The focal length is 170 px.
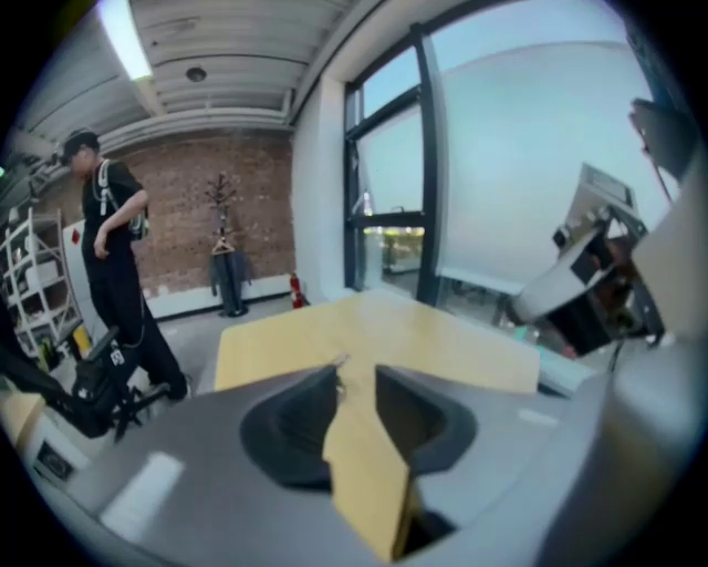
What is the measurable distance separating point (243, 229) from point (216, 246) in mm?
465

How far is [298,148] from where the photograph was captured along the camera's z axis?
1711 millimetres

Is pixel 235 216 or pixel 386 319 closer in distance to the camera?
pixel 386 319

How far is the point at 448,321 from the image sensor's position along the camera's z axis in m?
0.441

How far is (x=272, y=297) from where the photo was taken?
238.8 cm

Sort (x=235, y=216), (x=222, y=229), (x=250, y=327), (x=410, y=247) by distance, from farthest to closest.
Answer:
(x=235, y=216) → (x=222, y=229) → (x=410, y=247) → (x=250, y=327)

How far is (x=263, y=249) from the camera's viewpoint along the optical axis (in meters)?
2.194

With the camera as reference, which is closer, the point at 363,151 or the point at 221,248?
the point at 363,151

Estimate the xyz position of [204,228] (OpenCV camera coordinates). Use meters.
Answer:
(-1.948, -0.711, 1.652)

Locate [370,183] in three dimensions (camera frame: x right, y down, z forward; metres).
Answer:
(0.125, -0.871, 1.313)

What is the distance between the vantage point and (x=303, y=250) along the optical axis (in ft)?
6.495

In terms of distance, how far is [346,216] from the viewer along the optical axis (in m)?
1.498

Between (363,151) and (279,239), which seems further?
(279,239)

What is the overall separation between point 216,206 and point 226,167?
0.534 metres

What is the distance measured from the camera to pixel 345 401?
0.768 ft

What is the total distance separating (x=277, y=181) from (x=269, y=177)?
11.9 centimetres

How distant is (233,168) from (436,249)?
2.561 m

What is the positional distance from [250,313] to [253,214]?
1.347m

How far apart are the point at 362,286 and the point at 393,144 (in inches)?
50.43

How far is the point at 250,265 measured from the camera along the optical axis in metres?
2.127

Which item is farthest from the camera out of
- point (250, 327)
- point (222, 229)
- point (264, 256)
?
point (264, 256)

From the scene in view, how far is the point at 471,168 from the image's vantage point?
624 millimetres

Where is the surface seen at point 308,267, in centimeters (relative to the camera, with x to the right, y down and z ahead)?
(-56.0, -19.4, 191.7)
